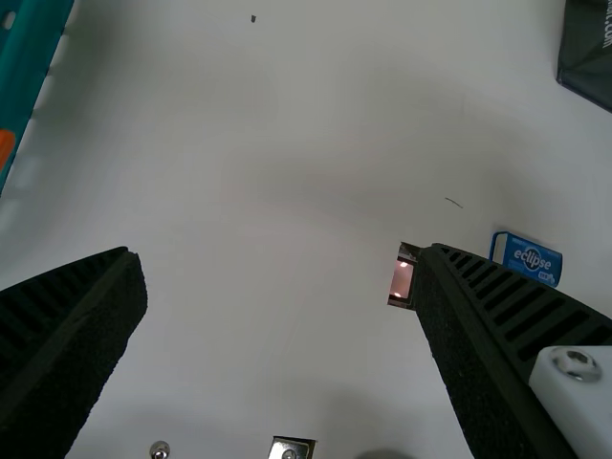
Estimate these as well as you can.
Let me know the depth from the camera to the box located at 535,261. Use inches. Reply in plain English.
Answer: Looking through the camera, the box located at 535,261 is about 14.8 in away.
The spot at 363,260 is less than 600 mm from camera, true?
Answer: yes
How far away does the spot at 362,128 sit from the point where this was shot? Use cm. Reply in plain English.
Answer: The distance from the camera to the spot at 362,128 is 34.8 cm.
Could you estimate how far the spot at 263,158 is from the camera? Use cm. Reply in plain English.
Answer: Measured from the camera, the spot at 263,158 is 31.4 cm away.
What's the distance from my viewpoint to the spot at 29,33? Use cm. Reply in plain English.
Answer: Seen from the camera, the spot at 29,33 lies at a depth of 21.5 cm.
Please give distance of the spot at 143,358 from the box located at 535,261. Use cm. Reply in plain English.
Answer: The segment joining the spot at 143,358 and the box located at 535,261 has a length of 37.1 cm.
